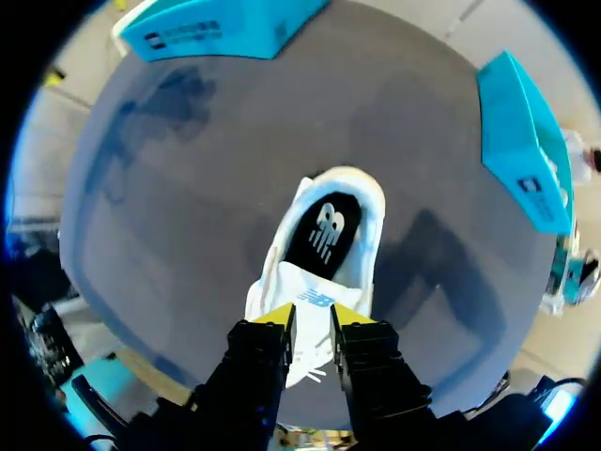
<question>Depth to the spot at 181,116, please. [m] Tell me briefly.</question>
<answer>Seen from the camera, the spot at 181,116 lies at a depth of 0.221 m.</answer>
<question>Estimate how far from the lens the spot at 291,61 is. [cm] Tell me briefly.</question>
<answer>From the viewpoint of this photo, the spot at 291,61 is 22.6 cm away.</answer>
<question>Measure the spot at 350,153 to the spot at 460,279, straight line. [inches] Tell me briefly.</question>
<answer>The spot at 460,279 lies at a distance from the spot at 350,153 of about 10.9 in.</answer>
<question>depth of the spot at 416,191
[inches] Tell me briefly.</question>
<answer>The spot at 416,191 appears at a camera distance of 9.9 in.</answer>
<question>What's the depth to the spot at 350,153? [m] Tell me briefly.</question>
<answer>The camera sees the spot at 350,153 at a depth of 0.242 m.</answer>
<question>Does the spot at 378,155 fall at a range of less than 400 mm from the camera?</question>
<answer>yes</answer>
